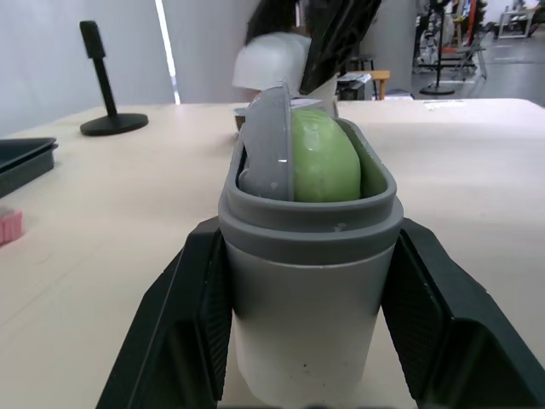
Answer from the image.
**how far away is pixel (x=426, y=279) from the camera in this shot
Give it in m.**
0.065

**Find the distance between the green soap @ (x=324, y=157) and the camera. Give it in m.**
0.070

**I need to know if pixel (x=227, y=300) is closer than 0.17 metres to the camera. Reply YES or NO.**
YES

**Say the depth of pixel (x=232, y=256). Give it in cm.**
7.5

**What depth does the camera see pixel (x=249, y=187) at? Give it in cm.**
7.2

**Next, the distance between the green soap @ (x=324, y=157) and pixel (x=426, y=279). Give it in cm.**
3.1

